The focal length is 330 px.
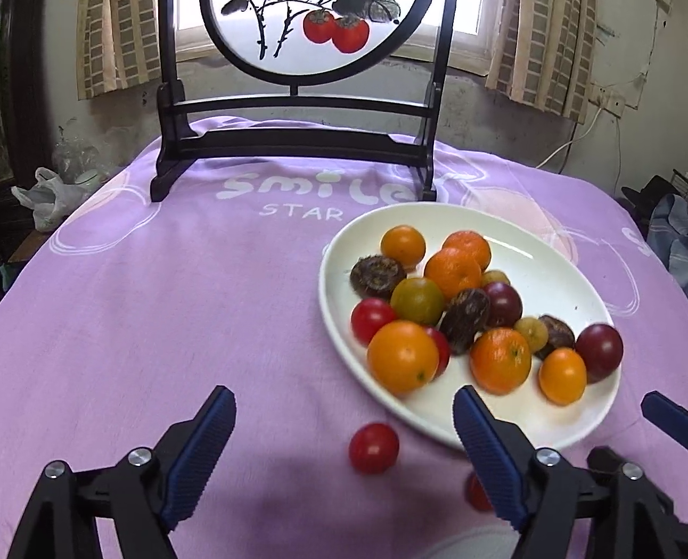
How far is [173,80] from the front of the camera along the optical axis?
33.4cm

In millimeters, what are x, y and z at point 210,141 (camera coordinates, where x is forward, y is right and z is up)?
(396, -182, 193)

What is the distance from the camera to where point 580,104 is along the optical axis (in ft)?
2.18

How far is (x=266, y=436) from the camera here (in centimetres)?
17.2

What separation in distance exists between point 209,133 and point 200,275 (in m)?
0.24

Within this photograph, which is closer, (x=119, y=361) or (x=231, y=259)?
(x=119, y=361)

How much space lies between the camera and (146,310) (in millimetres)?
228

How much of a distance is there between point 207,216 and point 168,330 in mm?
149

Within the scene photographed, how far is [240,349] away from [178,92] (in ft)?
1.21

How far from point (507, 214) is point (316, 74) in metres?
0.28

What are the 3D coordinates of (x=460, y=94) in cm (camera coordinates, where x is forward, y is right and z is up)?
(86.2, 36.1, 58.5)

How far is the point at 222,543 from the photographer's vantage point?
12.1cm

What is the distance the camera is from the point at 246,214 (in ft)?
1.07

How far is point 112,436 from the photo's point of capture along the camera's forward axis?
6.02 inches

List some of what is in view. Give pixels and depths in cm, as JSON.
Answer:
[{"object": "loose red tomato", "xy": [374, 448], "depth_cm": 15.1}, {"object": "purple tablecloth", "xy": [162, 328], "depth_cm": 21.8}]

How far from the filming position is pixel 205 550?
0.381 feet

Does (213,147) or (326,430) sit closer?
(326,430)

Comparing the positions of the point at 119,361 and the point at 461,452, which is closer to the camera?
the point at 461,452
